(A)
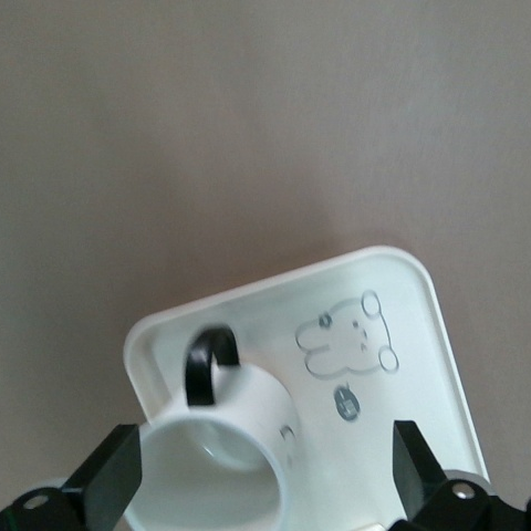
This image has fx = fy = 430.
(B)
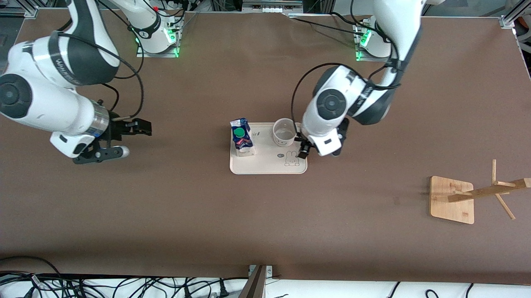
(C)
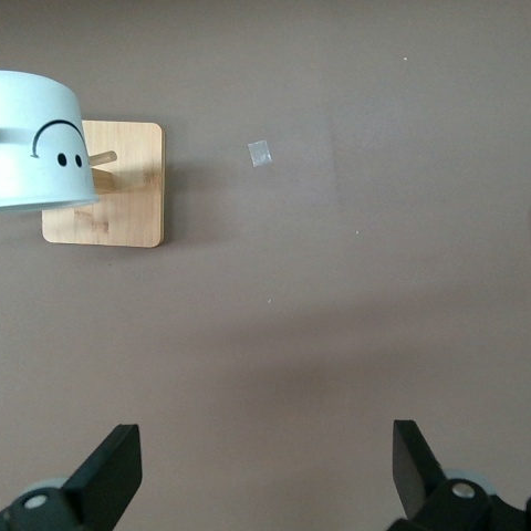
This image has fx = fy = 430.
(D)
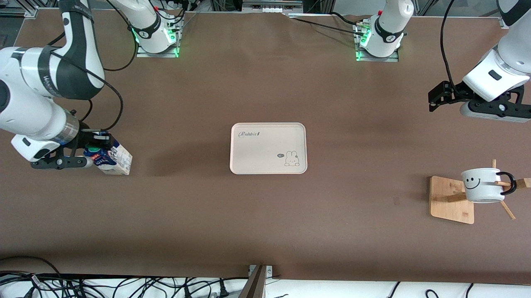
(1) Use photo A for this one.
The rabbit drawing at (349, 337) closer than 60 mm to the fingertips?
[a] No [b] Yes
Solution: [a] No
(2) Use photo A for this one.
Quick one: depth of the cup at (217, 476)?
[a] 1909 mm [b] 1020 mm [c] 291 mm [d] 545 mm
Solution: [c] 291 mm
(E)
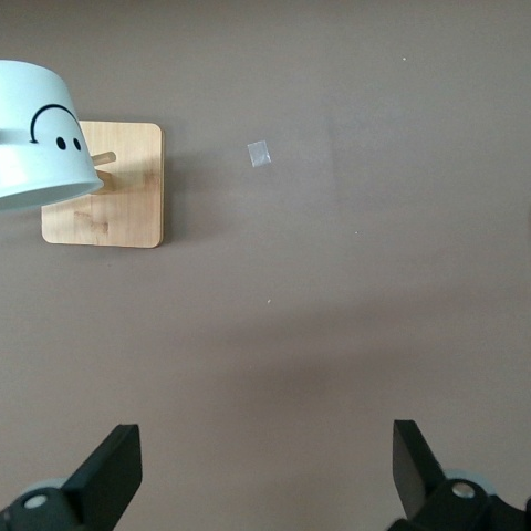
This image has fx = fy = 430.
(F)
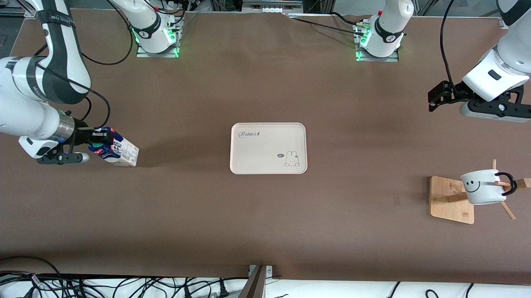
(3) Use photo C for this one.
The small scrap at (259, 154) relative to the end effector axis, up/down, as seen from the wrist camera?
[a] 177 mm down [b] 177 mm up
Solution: [b] 177 mm up
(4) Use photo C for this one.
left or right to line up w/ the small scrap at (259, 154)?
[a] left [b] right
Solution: [a] left
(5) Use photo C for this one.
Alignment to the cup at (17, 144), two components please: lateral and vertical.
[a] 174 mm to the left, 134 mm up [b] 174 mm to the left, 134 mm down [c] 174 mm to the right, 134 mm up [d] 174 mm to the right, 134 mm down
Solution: [a] 174 mm to the left, 134 mm up
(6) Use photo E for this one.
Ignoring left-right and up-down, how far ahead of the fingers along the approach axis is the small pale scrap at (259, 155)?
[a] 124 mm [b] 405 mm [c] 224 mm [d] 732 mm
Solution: [b] 405 mm
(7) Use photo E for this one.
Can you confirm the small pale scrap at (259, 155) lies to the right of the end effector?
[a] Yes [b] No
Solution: [b] No
